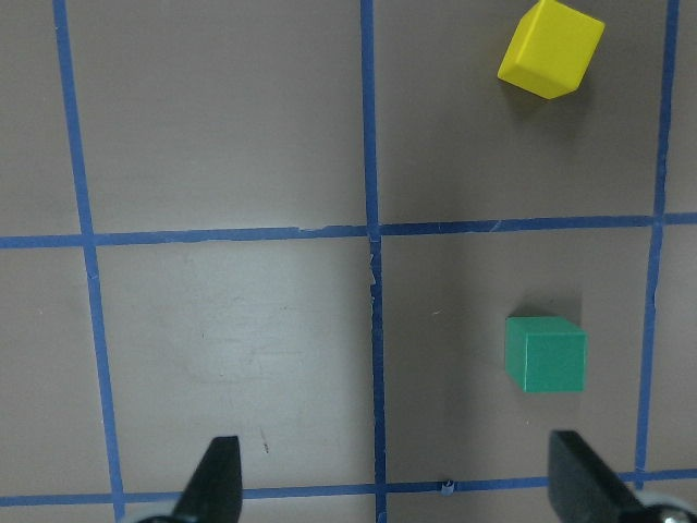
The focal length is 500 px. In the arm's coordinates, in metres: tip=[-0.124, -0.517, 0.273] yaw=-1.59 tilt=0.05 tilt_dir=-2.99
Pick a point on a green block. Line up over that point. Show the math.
Green block: at (546, 345)
Going straight down, the gripper lands at: (363, 279)
Gap right in the picture ≈ 0.142 m
Gap up in the picture ≈ -0.046 m
Picture right, in the arm's axes = (cos(yaw), sin(yaw)) = (cos(-1.59), sin(-1.59)) = (-0.019, -1.000)
Picture up, in the arm's axes = (-sin(yaw), cos(yaw)) = (1.000, -0.019)
Move = gap right × picture right + gap up × picture up = 0.142 × (-0.019, -1.000) + (-0.046) × (1.000, -0.019) = (-0.049, -0.141) m
New position = tip + move = (-0.124, -0.517) + (-0.049, -0.141) = (-0.173, -0.658) m
Length of the move = √((-0.049)² + (-0.141)²) = 0.149 m
Lined up to begin with (within 0.02 m)? 0.149 ≥ 0.02, so no
